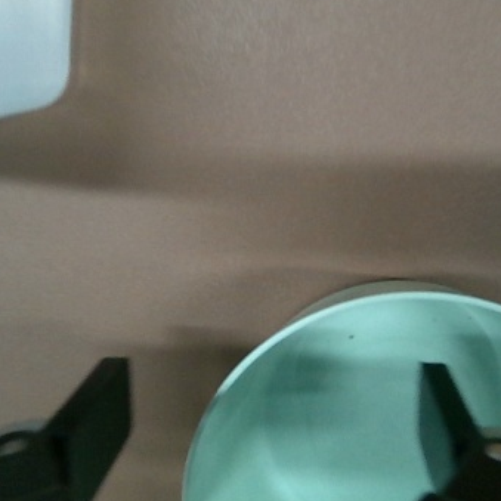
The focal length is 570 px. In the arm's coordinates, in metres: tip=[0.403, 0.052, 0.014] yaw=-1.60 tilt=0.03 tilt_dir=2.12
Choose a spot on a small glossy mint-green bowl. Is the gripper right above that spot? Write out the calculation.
Small glossy mint-green bowl: at (308, 445)
Going straight down, the gripper lands at: (280, 371)
Gap right in the picture ≈ 0.009 m
Gap up in the picture ≈ -0.027 m
Picture right, in the arm's axes = (cos(yaw), sin(yaw)) = (cos(-1.60), sin(-1.60)) = (-0.029, -1.000)
Picture up, in the arm's axes = (-sin(yaw), cos(yaw)) = (1.000, -0.029)
Move = gap right × picture right + gap up × picture up = 0.009 × (-0.029, -1.000) + (-0.027) × (1.000, -0.029) = (-0.027, -0.008) m
New position = tip + move = (0.403, 0.052) + (-0.027, -0.008) = (0.376, 0.044) m
Length of the move = √((-0.027)² + (-0.008)²) = 0.028 m
Lined up (within 0.02 m)? 0.028 ≥ 0.02, so no
